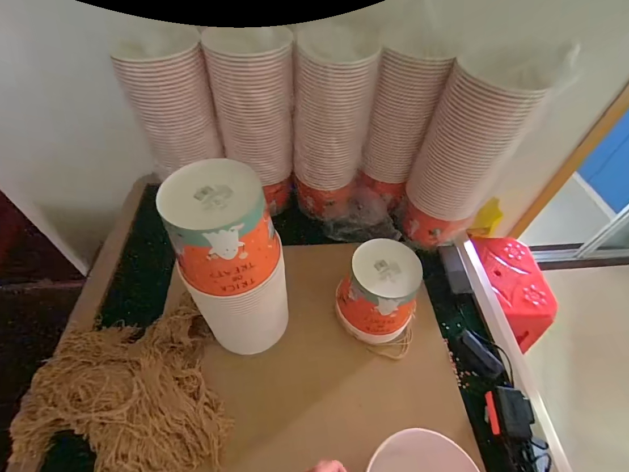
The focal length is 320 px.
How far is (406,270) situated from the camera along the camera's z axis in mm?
605

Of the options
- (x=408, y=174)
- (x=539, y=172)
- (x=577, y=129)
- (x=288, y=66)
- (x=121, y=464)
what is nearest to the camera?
(x=121, y=464)

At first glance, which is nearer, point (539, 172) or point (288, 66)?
point (288, 66)

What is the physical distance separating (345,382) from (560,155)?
3.920ft

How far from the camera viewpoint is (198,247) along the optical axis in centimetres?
40.1

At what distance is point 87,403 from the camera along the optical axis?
531 millimetres

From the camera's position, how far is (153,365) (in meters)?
0.586

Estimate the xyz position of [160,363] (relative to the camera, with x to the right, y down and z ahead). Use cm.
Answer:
(-28.2, 23.3, 59.3)

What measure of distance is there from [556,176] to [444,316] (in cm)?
94.5

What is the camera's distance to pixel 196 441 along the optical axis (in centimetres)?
55.1

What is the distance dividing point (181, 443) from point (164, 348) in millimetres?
166

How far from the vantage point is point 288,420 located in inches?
23.84

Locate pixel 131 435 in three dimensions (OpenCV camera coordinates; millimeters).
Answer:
(-298, 325, 528)

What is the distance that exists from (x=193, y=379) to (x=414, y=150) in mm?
654

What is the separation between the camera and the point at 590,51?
3.377 ft

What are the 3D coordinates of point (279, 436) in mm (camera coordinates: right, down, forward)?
(-63, 365, 589)

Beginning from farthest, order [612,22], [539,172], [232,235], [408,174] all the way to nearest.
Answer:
[539,172], [612,22], [408,174], [232,235]

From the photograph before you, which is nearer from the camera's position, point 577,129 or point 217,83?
point 217,83

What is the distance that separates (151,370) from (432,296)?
1.983 ft

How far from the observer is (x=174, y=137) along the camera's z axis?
0.656 metres

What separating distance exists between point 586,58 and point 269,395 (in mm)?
1381

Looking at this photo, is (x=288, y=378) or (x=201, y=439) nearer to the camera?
(x=201, y=439)

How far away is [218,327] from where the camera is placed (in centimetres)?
59.2
